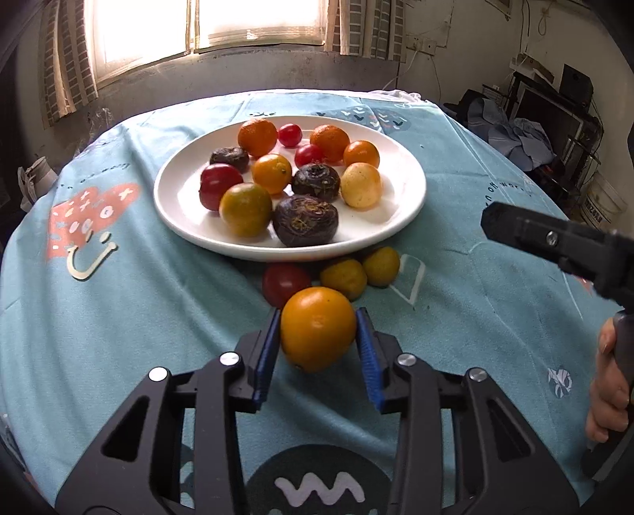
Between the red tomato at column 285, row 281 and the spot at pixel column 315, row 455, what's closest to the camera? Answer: the spot at pixel column 315, row 455
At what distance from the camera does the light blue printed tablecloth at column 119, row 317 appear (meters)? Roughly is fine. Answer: about 0.13 m
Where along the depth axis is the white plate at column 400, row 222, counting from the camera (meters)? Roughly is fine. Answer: about 0.15 m
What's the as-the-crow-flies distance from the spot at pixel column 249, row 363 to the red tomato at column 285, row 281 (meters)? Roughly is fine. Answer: about 0.06 m
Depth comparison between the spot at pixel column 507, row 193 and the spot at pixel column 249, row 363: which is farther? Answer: the spot at pixel column 507, row 193
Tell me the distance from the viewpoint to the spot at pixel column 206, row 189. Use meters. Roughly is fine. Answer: about 0.17 m
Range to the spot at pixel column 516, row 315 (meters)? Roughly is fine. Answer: about 0.14 m
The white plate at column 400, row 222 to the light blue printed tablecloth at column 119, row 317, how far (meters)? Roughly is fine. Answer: about 0.21 m
